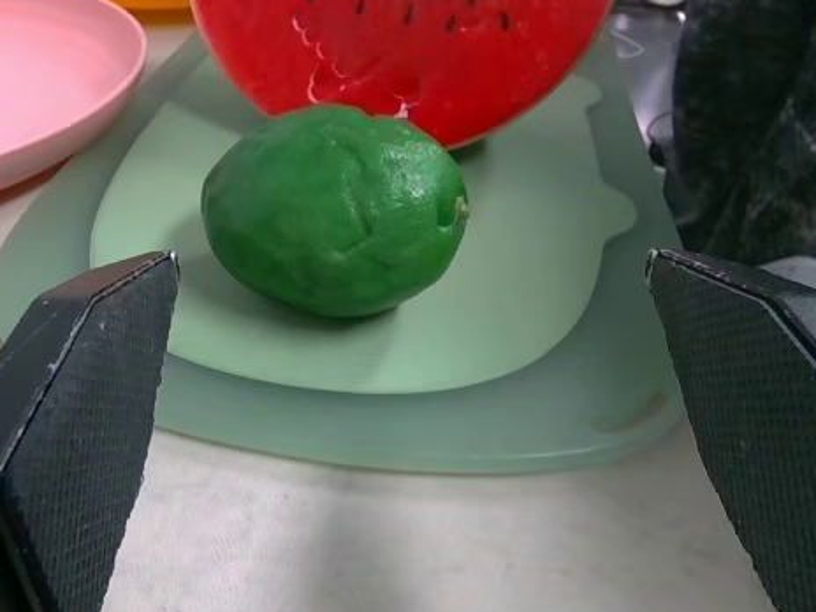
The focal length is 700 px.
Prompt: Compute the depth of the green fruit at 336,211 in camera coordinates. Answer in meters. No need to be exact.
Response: 0.16 m

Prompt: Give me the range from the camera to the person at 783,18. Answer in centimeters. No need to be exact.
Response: 86 cm

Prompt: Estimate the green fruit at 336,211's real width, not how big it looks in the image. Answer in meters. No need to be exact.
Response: 0.06 m

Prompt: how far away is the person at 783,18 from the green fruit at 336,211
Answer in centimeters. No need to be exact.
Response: 92 cm

